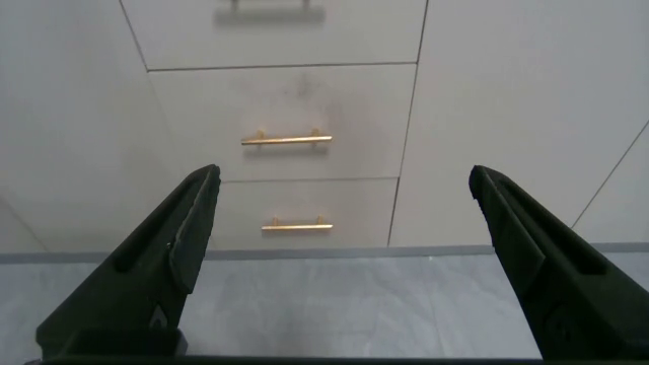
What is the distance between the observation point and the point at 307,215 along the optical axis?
0.69 metres

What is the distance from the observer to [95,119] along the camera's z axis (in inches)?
21.90

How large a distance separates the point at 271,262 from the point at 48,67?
0.60 metres

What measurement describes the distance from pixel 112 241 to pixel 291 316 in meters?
0.46

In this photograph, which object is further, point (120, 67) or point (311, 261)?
point (311, 261)

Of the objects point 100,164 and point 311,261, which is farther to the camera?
point 311,261

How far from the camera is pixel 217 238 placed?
760 mm

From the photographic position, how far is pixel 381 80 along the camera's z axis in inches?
19.48

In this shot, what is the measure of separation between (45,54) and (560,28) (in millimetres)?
716

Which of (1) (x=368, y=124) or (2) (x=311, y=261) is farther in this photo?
(2) (x=311, y=261)

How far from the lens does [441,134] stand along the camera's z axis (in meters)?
0.56

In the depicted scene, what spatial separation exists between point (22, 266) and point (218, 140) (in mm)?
762

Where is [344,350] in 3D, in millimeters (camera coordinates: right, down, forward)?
(45, 357, 712)

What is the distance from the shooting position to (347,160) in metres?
0.60

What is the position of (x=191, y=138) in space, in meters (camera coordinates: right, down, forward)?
(-0.225, -0.076, 0.573)

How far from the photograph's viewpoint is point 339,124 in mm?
546

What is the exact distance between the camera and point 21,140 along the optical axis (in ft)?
1.95

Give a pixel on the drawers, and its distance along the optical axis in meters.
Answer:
(286, 112), 0.534 meters
